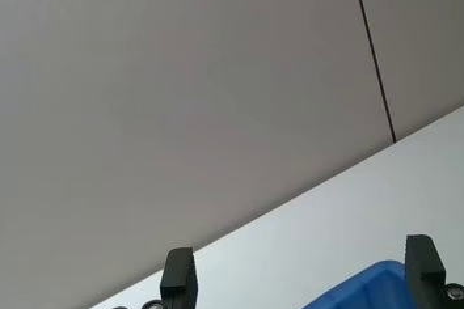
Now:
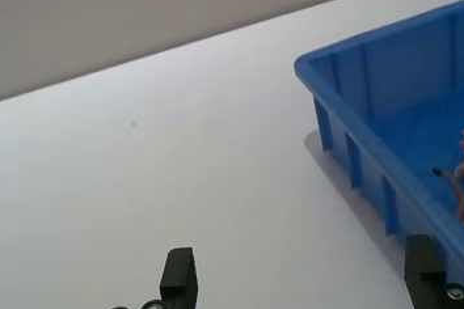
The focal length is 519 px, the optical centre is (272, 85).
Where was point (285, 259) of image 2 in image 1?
out of view
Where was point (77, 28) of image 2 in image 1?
out of view
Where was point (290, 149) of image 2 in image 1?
out of view
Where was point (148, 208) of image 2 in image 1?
out of view
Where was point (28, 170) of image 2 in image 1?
out of view
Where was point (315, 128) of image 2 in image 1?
out of view
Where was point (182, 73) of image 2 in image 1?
out of view
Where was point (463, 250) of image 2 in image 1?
out of view
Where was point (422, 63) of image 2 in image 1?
out of view
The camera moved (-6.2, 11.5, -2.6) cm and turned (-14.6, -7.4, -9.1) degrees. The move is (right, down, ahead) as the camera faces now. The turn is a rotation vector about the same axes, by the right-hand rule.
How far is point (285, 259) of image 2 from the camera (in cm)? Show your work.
Match in image 1: out of view, so can't triangulate
Depth ≈ 29.7 cm
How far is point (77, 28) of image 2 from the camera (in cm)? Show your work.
Match in image 1: out of view, so can't triangulate
Depth ≈ 55.5 cm
